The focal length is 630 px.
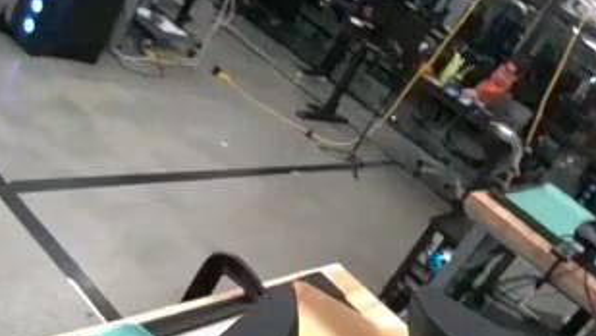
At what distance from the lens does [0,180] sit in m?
2.244

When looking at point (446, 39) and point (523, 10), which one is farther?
point (523, 10)

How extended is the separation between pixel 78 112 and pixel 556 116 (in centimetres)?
336.8

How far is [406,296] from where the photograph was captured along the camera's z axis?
274.2cm

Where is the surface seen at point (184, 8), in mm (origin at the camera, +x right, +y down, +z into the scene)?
(-859, -1194, 4796)

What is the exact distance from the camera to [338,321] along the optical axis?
34.91 inches

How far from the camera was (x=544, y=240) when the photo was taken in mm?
2022

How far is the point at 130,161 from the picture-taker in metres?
2.859

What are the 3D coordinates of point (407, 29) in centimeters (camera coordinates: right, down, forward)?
(74.1, -92.2, 427.6)

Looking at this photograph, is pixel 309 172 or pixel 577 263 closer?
pixel 577 263

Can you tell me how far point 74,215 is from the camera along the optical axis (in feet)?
7.537

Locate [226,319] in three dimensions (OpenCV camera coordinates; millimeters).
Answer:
(-91, 194, 788)

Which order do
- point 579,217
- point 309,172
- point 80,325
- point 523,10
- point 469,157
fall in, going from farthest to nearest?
point 523,10
point 469,157
point 309,172
point 579,217
point 80,325

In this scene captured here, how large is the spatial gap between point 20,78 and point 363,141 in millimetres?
2686

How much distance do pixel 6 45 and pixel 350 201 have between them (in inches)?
81.40

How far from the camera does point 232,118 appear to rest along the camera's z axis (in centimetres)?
396.1

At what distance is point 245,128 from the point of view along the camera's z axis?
391.6 centimetres

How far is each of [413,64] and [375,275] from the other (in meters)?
1.709

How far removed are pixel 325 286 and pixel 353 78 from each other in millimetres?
4271

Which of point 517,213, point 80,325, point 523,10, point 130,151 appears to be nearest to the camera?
point 80,325

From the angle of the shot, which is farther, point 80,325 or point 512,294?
point 512,294

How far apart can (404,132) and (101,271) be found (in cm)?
328.1

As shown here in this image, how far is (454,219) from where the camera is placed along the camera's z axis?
288.4 centimetres
